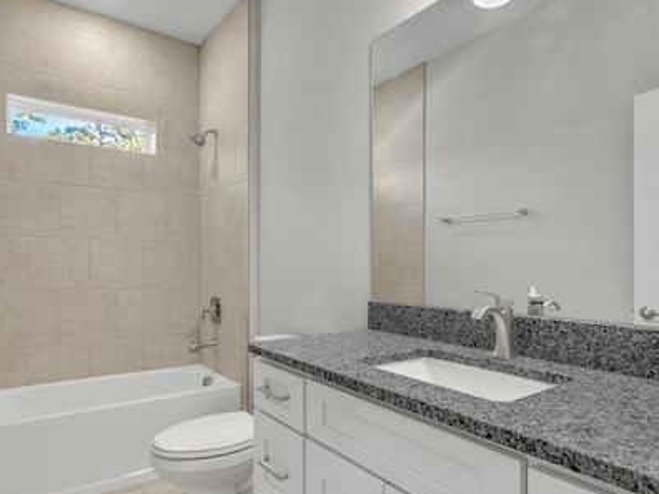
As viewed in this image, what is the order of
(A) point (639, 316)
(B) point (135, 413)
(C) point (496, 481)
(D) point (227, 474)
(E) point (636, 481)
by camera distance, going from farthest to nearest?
(B) point (135, 413) > (D) point (227, 474) > (A) point (639, 316) > (C) point (496, 481) > (E) point (636, 481)

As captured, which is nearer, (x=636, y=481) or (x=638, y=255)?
(x=636, y=481)

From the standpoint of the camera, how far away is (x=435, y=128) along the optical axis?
164cm

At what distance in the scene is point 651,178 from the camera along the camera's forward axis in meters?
1.09

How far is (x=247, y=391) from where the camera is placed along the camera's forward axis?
2.68 meters

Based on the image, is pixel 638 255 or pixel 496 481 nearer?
pixel 496 481

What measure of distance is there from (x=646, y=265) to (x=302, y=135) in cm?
163

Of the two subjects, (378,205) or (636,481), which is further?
(378,205)

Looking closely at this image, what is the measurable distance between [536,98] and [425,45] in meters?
0.51

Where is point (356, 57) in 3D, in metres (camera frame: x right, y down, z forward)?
(0.11, -0.83, 1.97)

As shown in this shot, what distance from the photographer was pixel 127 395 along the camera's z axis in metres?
2.90

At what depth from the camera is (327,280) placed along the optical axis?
210 cm

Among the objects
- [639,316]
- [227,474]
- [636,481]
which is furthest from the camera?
[227,474]

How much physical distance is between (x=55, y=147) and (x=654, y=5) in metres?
3.03

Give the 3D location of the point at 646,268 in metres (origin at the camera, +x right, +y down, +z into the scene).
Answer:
(0.76, 0.05, 1.09)

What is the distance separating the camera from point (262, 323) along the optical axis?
264cm

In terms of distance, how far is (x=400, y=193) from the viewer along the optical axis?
1.73 m

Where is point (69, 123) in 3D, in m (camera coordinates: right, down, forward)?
(-1.72, -0.81, 2.88)

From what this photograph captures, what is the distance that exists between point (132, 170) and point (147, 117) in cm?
40

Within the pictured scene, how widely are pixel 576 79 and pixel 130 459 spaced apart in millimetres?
2623

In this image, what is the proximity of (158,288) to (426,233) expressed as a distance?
7.24 feet

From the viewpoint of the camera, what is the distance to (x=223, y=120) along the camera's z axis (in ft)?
9.79

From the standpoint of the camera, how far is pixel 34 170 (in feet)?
8.89
